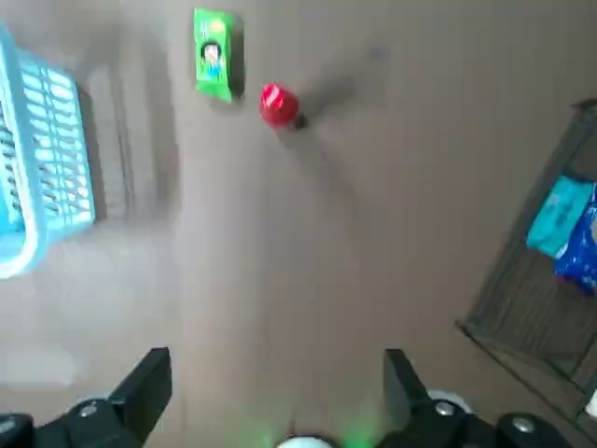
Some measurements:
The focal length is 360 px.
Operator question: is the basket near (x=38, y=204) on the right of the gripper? No
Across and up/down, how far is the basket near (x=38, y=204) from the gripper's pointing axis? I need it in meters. Aligning the claw with the basket near (x=38, y=204) in the gripper's frame takes 0.313m left and 0.047m up.
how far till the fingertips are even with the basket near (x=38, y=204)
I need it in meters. Depth-wise, along the approach, the basket near (x=38, y=204) lies in front of the fingers by 0.290m.
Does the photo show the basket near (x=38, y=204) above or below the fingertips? In the photo, the basket near (x=38, y=204) is above the fingertips.
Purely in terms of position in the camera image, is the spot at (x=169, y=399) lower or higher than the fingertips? The spot at (x=169, y=399) is lower in the camera image.
